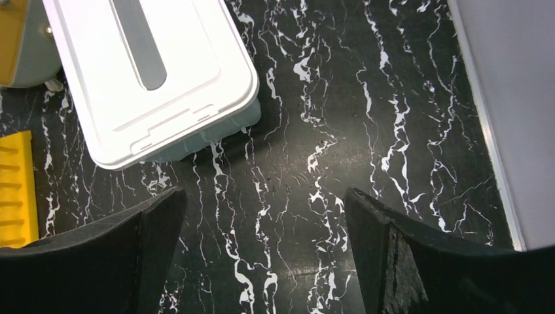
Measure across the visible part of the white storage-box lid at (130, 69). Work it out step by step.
Physical size ≈ 21.2 cm
Opposite edges: (70, 88), (239, 36)
Size in the image = sqrt((239 - 70)^2 + (88 - 36)^2) = 177 px
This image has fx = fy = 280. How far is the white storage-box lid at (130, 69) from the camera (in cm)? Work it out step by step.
Distance from the camera = focal length * physical size / size in the image = 280 * 21.2 / 177 = 33.5 cm
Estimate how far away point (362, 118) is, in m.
0.429
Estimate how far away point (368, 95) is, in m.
0.432
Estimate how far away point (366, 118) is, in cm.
42.8
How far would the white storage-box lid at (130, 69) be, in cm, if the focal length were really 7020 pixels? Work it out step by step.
Distance from the camera = focal length * physical size / size in the image = 7020 * 21.2 / 177 = 840.8 cm
